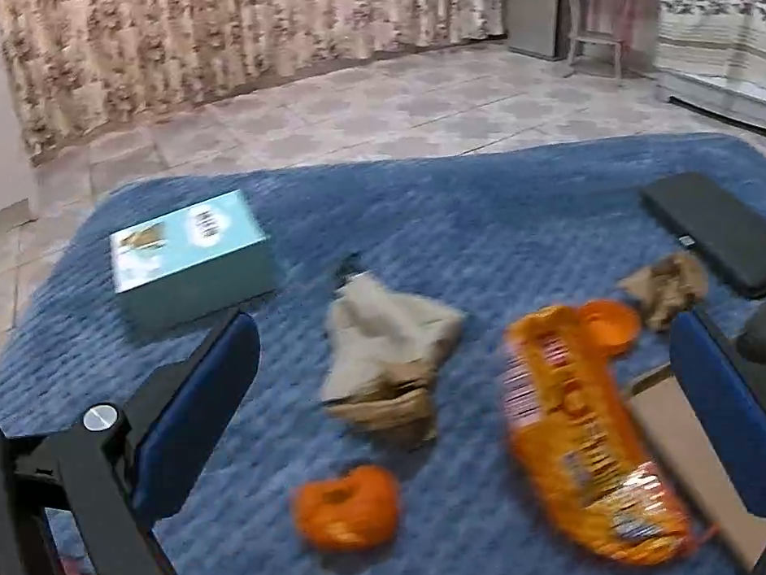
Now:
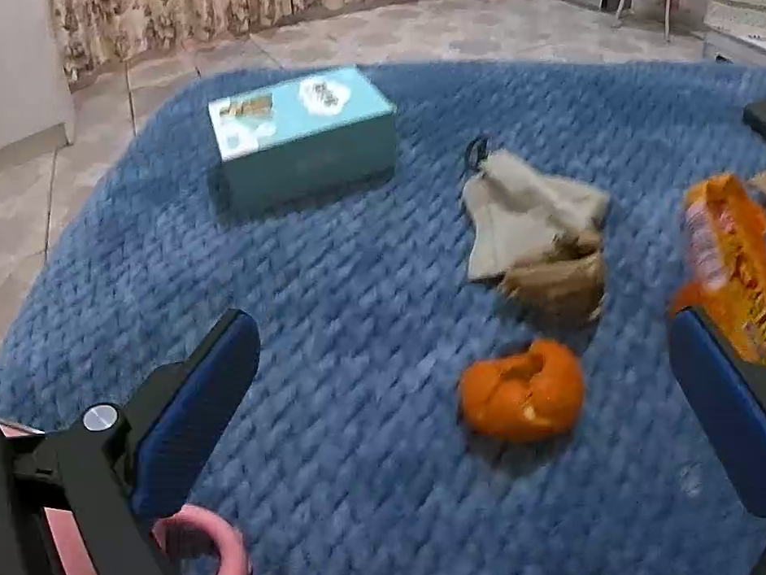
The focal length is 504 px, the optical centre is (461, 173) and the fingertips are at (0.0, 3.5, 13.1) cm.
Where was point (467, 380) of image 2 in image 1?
[298, 498]
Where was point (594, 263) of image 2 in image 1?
[413, 400]
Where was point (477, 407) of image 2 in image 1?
[302, 521]
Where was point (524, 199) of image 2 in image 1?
[376, 325]
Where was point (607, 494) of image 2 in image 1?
out of view
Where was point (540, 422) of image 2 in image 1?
[351, 538]
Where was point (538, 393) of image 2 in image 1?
[350, 516]
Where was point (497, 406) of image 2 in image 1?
[317, 522]
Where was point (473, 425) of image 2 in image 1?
[305, 534]
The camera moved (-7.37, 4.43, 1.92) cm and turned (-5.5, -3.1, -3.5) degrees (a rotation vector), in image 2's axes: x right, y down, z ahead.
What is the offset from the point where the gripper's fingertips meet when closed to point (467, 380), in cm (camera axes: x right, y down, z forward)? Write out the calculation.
In image 1: (298, 498)
Lens distortion: too large to triangulate
Depth by eye: about 18.0 cm
Right of the camera: about 0.3 cm
Down from the camera: about 7.9 cm
Offset = (right, down, depth) - fingertips = (0.3, 7.9, 18.0) - (0.0, 3.5, 13.1) = (0.3, 4.4, 4.9) cm
Would closing now pinch that exact spot? no
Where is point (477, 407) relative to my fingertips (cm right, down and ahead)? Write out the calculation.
In image 1: (302, 521)
Lens distortion: too large to triangulate
Depth by eye: about 17.0 cm
Right of the camera: about 0.6 cm
Down from the camera: about 8.6 cm
Offset = (right, down, depth) - fingertips = (0.6, 8.6, 17.0) - (0.0, 3.5, 13.1) = (0.6, 5.1, 3.9) cm
Would closing now pinch that exact spot? no
